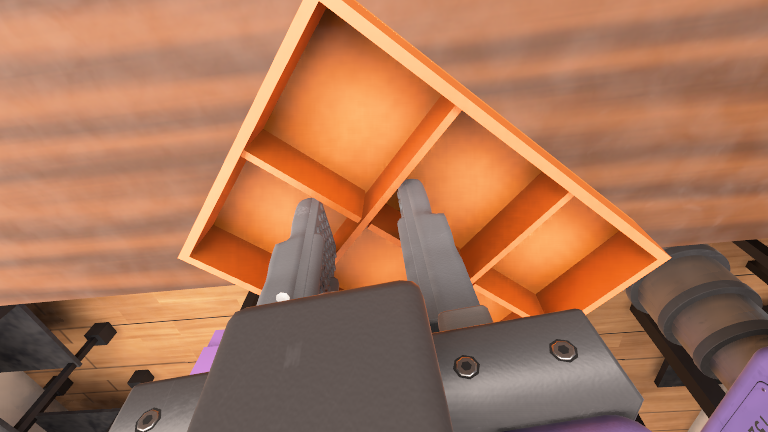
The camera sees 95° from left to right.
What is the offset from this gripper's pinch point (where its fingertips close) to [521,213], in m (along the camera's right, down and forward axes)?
(0.071, -0.001, 0.003)

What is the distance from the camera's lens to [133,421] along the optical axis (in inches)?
2.67

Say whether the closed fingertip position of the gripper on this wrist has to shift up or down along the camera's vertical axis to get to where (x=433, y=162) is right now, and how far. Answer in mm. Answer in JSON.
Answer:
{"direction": "up", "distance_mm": 24}

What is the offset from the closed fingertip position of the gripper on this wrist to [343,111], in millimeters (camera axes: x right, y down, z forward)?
(-9, -44, -8)

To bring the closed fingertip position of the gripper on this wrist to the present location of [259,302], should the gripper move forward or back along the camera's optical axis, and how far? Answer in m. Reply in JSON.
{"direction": "back", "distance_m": 0.055}

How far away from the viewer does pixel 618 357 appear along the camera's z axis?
1671mm

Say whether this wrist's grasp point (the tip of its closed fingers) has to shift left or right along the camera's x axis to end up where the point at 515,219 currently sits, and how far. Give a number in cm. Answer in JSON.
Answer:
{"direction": "right", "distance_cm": 6.9}

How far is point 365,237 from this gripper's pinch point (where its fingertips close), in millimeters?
31

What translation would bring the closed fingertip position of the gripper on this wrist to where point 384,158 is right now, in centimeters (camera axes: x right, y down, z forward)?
(0.9, -2.6, 0.4)

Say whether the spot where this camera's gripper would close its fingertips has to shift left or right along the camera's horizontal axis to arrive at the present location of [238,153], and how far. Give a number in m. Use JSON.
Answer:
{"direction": "left", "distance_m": 0.046}

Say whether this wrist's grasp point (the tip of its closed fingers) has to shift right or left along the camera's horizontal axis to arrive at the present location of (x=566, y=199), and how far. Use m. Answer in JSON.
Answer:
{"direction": "right", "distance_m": 0.083}

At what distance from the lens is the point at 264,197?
0.174 meters

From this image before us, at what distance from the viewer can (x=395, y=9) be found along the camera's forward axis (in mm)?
264

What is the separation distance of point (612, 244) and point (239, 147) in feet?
0.595

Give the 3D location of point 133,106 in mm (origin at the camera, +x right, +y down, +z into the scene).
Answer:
(-217, -95, 308)

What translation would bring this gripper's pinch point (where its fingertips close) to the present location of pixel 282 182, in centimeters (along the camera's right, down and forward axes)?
(-4.0, -1.6, 1.2)

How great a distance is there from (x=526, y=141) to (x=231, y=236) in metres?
0.149

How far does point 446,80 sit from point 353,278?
0.399 ft

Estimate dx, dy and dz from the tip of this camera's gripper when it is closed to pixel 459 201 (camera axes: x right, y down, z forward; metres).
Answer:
(0.045, -0.007, 0.015)

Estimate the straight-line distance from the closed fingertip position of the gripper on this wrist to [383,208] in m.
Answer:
0.015
